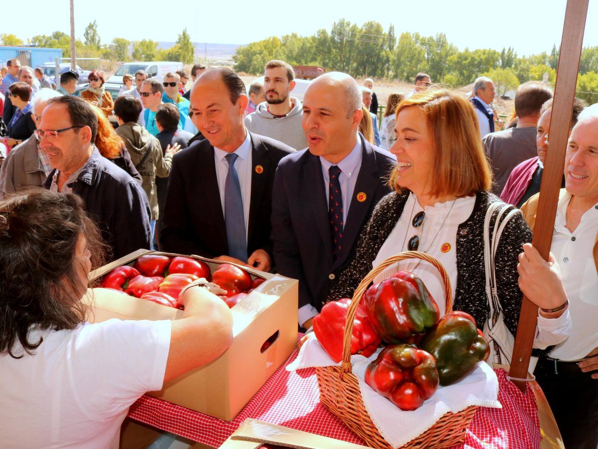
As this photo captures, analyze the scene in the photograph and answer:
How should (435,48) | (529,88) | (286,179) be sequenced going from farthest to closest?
1. (435,48)
2. (529,88)
3. (286,179)

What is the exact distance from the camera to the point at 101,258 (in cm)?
168

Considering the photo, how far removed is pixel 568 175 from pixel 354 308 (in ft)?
4.69

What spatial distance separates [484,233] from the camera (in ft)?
5.37

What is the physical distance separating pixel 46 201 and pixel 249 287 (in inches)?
28.7

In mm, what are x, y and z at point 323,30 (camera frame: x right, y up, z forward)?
(2376, 18579, 44376)

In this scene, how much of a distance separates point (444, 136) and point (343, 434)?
113cm

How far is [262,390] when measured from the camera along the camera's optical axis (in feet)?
4.79

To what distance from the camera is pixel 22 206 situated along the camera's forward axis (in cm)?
118

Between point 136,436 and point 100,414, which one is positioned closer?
point 100,414

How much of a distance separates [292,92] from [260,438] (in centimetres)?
1342

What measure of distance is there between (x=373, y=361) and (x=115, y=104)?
4383 millimetres

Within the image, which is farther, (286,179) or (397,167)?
(286,179)

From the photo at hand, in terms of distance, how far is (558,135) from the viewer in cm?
113

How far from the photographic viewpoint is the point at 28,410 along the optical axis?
3.71 ft

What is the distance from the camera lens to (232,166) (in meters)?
2.67

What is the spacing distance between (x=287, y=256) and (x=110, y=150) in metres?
1.42

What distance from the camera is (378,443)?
110 cm

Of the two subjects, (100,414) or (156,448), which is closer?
(100,414)

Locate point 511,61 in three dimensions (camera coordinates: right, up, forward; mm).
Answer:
(14673, 11265, 31732)

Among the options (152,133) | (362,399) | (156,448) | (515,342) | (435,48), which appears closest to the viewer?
(362,399)

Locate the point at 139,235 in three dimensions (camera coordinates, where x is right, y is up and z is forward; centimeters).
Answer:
(-92, -6, 267)

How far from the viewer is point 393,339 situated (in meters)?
1.18
